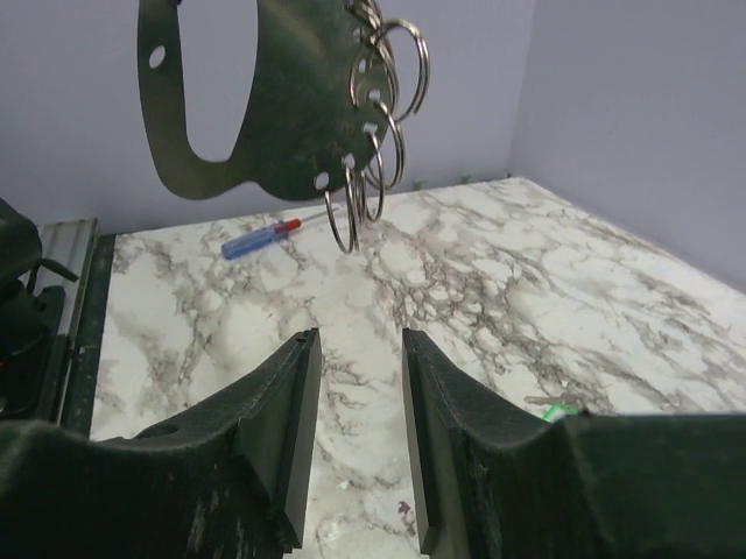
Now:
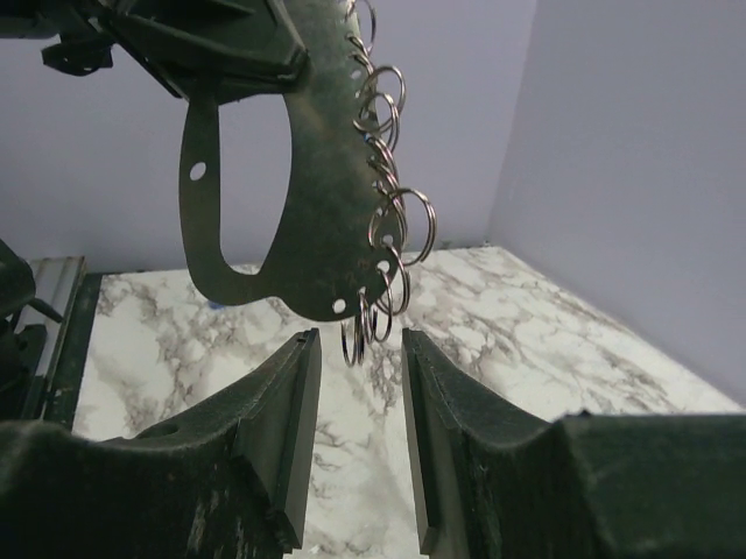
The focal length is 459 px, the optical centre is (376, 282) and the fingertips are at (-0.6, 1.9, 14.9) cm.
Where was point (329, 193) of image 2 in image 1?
[302, 54]
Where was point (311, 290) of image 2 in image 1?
[289, 167]
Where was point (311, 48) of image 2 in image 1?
out of view
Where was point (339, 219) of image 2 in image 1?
[316, 80]
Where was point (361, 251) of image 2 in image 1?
[343, 114]
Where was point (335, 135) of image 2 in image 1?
out of view
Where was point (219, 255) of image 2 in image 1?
[187, 147]
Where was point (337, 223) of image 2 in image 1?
[313, 85]
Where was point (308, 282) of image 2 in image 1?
[285, 159]
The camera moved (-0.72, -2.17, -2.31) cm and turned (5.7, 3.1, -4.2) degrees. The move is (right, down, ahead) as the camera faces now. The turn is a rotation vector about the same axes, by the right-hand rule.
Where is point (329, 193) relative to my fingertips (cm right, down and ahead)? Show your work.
Match in image 1: (302, 54)
Lens distortion: small
Corrected for the turn = (302, 54) rotated by (-5.7, -3.1, 4.2) degrees = (295, 101)
Parallax in y = 101 - 193 = -92 px
Pixels from centre = 101 - 282 = -181 px
Depth = (focal length · move down - pixels from centre · move ahead) / parallax = (459 · (-2.17) - (-181) · (-2.31)) / (-92) = (-996.03 - 418.11) / (-92) = -1414.14 / (-92) = 15.4 cm
Right of the camera = (x - centre x) · depth / focal length = (329 - 376) · 15.4 / 459 = -1.6 cm
Down from the camera = (y - centre y) · depth / focal length = (193 - 282) · 15.4 / 459 = -3.0 cm
Offset = (right, down, depth) - fingertips = (-1.6, -3.0, 15.4) - (-0.6, 1.9, 14.9) = (-1.0, -4.9, 0.5) cm
If I closed now, would that point be between the fingertips? no
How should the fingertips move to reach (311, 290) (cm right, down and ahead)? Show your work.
Match in image 1: (289, 167)
Lens distortion: small
Corrected for the turn = (289, 167) rotated by (-5.7, -3.1, 4.2) degrees = (272, 207)
Parallax in y = 207 - 290 = -83 px
Pixels from centre = 207 - 282 = -75 px
Depth = (focal length · move down - pixels from centre · move ahead) / parallax = (459 · (-2.17) - (-75) · (-2.31)) / (-83) = (-996.03 - 173.25) / (-83) = -1169.28 / (-83) = 14.1 cm
Right of the camera = (x - centre x) · depth / focal length = (311 - 376) · 14.1 / 459 = -2.0 cm
Down from the camera = (y - centre y) · depth / focal length = (290 - 282) · 14.1 / 459 = 0.2 cm
Offset = (right, down, depth) - fingertips = (-2.0, 0.2, 14.1) - (-0.6, 1.9, 14.9) = (-1.4, -1.7, -0.8) cm
If I closed now, would that point be between the fingertips? maybe
